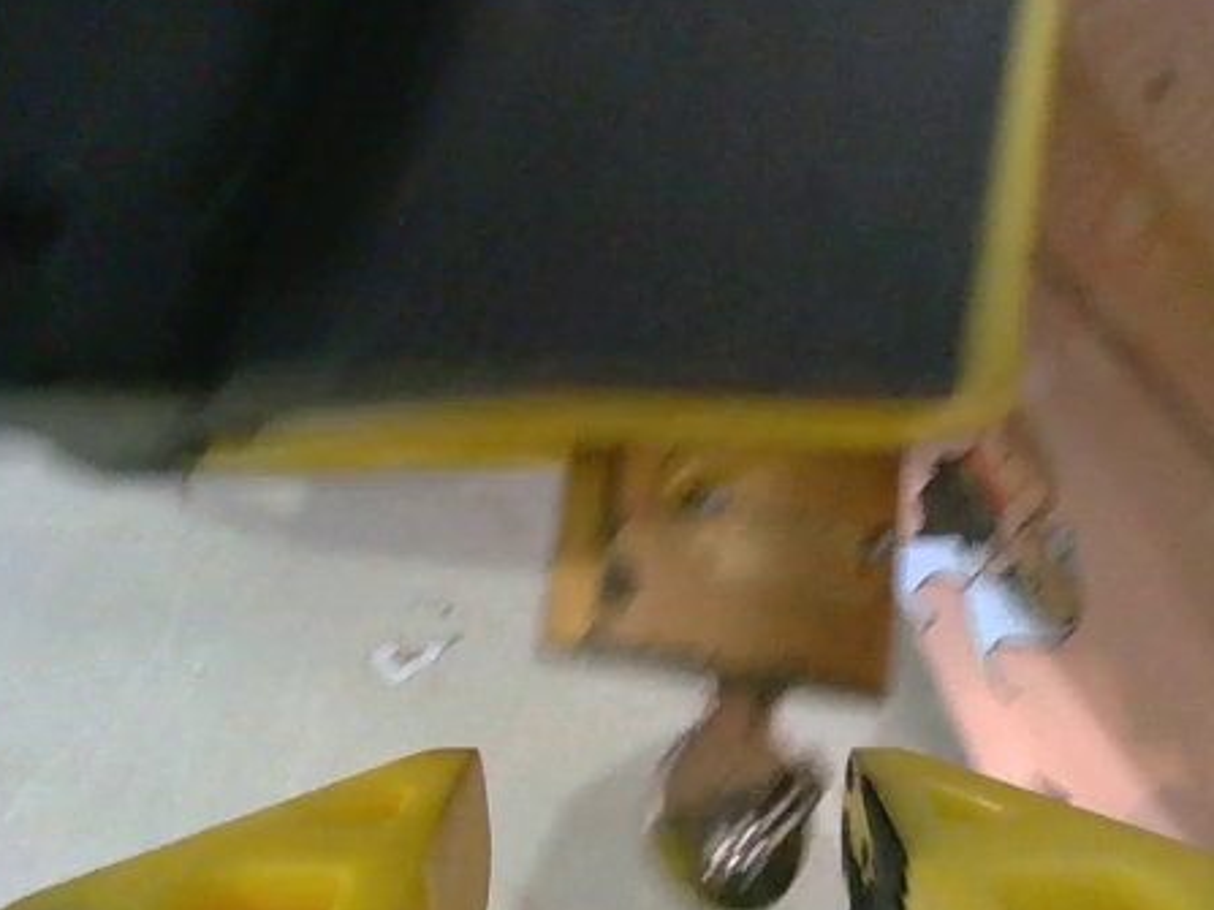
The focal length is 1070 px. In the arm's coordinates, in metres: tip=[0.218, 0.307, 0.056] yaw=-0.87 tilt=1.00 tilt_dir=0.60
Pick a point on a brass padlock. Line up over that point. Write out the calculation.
Brass padlock: pixel (729, 563)
Going straight down, the gripper lands at: (607, 871)
Error right in the image ≈ 0.000 m
Error up in the image ≈ 0.011 m
Image right, in the arm's axes = (cos(yaw), sin(yaw)) = (cos(-0.87), sin(-0.87)) = (0.645, -0.764)
Image up, in the arm's axes = (-sin(yaw), cos(yaw)) = (0.764, 0.645)
Move = error right × image right + error up × image up = 0.000 × (0.645, -0.764) + 0.011 × (0.764, 0.645) = (0.008, 0.007) m
Goal = tip + move = (0.218, 0.307) + (0.008, 0.007) = (0.226, 0.314) m
Length of the move = √(0.008² + 0.007²) = 0.011 m
Lined up before moving (within 0.02 m)? 0.011 < 0.02, so yes
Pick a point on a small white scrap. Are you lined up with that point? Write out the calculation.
Small white scrap: pixel (419, 658)
Going straight down, the gripper lands at: (607, 871)
Error right in the image ≈ -0.026 m
Error up in the image ≈ 0.026 m
Image right, in the arm's axes = (cos(yaw), sin(yaw)) = (cos(-0.87), sin(-0.87)) = (0.645, -0.764)
Image up, in the arm's axes = (-sin(yaw), cos(yaw)) = (0.764, 0.645)
Move = error right × image right + error up × image up = -0.026 × (0.645, -0.764) + 0.026 × (0.764, 0.645) = (0.003, 0.037) m
Goal = tip + move = (0.218, 0.307) + (0.003, 0.037) = (0.221, 0.344) m
Length of the move = √(0.003² + 0.037²) = 0.037 m
Lined up (within 0.02 m)? 0.037 ≥ 0.02, so no
